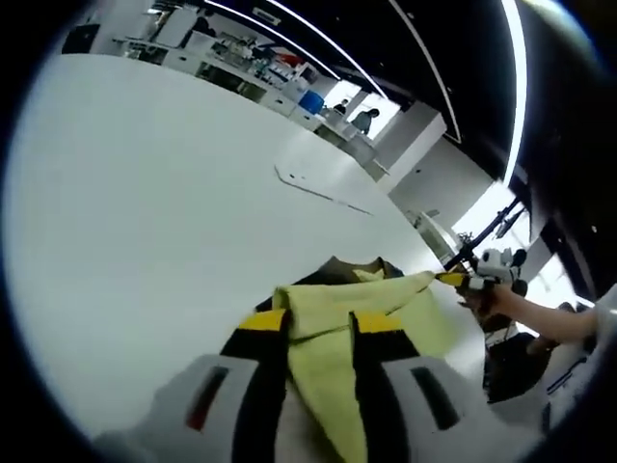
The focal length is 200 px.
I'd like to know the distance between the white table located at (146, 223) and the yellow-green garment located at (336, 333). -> about 186 mm
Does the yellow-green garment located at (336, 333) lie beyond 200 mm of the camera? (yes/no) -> no
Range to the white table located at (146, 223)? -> about 121 mm
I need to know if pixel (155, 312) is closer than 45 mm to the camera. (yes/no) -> no
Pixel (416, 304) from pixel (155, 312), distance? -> about 356 mm
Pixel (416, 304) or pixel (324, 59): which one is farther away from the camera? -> pixel (324, 59)
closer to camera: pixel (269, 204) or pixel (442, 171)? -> pixel (269, 204)
